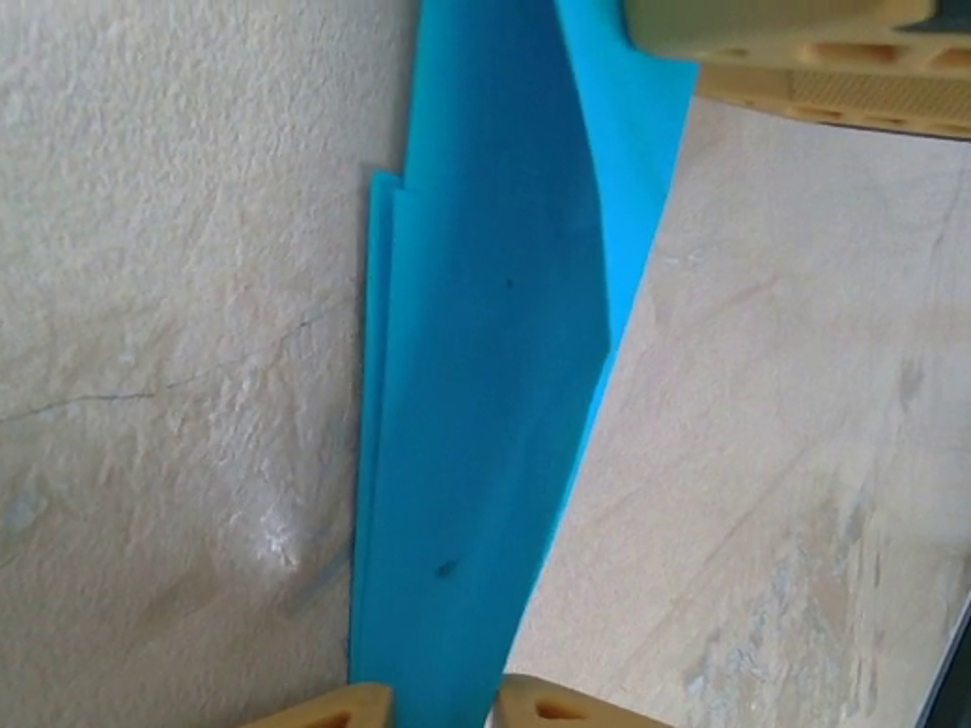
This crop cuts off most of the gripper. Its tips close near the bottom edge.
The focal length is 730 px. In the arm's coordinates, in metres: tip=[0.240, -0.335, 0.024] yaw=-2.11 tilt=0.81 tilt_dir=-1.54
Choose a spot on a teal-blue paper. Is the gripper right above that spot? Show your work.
Teal-blue paper: at (510, 238)
Going straight down, the gripper lands at: (437, 708)
Offset right in the image ~ 0.008 m
Offset up in the image ~ 0.061 m
Image right, in the arm's axes = (cos(yaw), sin(yaw)) = (cos(-2.11), sin(-2.11)) = (-0.513, -0.858)
Image up, in the arm's axes = (-sin(yaw), cos(yaw)) = (0.858, -0.513)
Move = offset right * image right + offset up * image up = 0.008 * (-0.513, -0.858) + 0.061 * (0.858, -0.513) = (0.048, -0.038) m
Goal = tip + move = (0.240, -0.335) + (0.048, -0.038) = (0.288, -0.373) m
Length of the move = sqrt(0.048**2 + (-0.038)**2) = 0.061 m
Lined up (within 0.02 m)? 0.061 >= 0.02, so no
